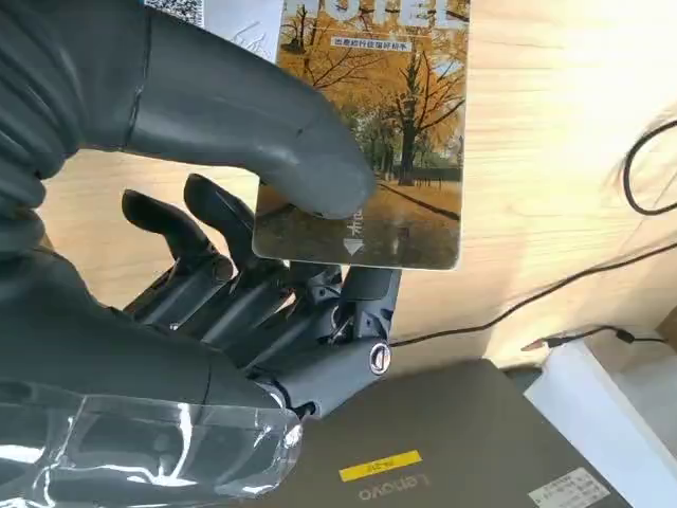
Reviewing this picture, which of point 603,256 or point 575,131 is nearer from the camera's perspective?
point 575,131

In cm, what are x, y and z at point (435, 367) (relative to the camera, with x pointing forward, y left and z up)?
(51.1, -10.9, -12.8)

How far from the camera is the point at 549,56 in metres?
0.265

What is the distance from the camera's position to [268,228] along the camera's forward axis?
118 mm

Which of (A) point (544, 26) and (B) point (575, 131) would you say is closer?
(A) point (544, 26)

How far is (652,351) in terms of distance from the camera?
708 millimetres

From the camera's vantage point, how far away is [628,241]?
0.451 meters

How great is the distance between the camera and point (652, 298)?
57.2cm

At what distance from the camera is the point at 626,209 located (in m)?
0.408

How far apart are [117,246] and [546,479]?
0.375 m

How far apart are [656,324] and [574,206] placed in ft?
1.288

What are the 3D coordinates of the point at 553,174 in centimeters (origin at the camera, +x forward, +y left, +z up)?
(34.2, -16.4, 6.1)

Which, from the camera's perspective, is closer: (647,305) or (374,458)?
(374,458)

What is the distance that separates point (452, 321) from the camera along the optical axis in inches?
18.03

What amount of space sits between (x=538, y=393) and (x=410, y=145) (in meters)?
0.606

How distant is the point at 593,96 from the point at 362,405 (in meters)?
0.334

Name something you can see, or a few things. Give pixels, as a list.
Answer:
- card (369,138)

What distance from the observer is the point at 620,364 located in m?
0.703
